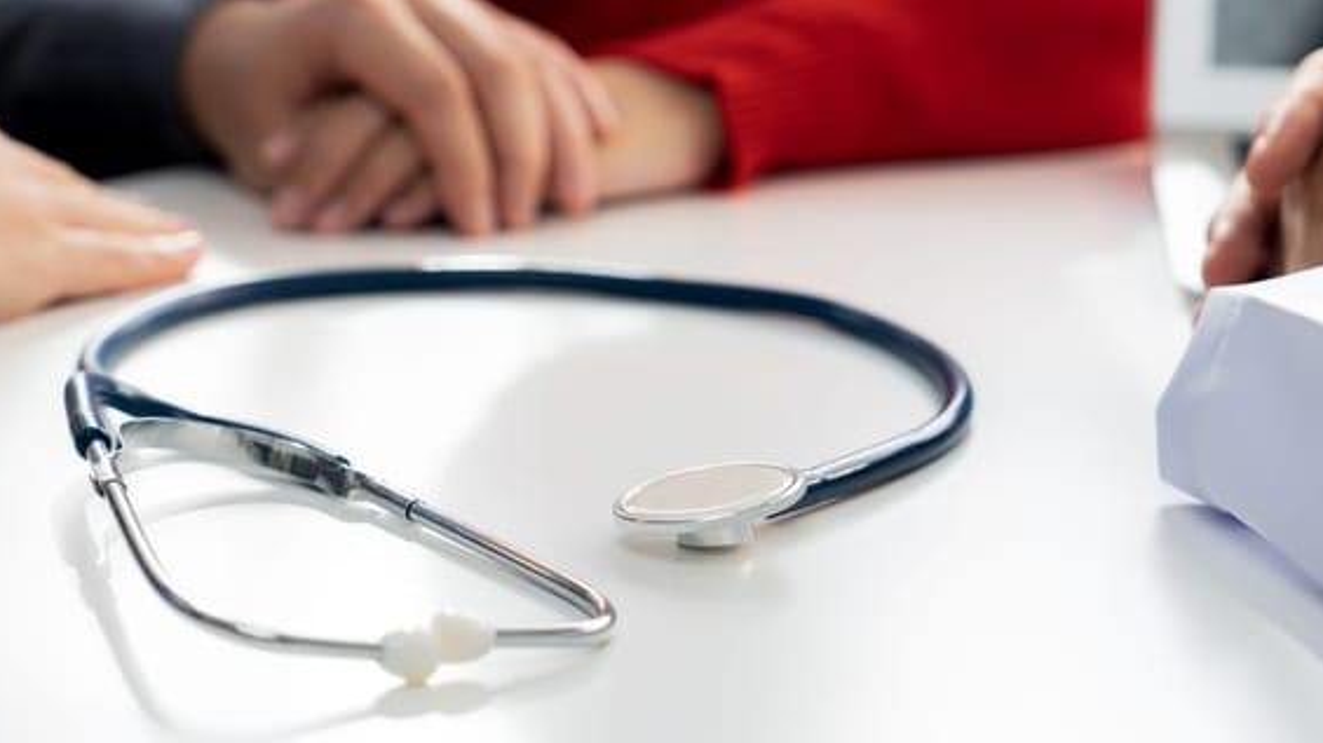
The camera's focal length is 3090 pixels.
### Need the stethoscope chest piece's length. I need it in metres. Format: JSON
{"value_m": 0.053}

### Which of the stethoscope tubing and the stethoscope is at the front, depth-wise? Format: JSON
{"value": "stethoscope"}

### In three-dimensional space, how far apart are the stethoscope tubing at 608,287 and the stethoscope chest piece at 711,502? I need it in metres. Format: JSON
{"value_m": 0.286}

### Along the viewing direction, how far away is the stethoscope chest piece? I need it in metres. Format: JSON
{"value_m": 0.858}

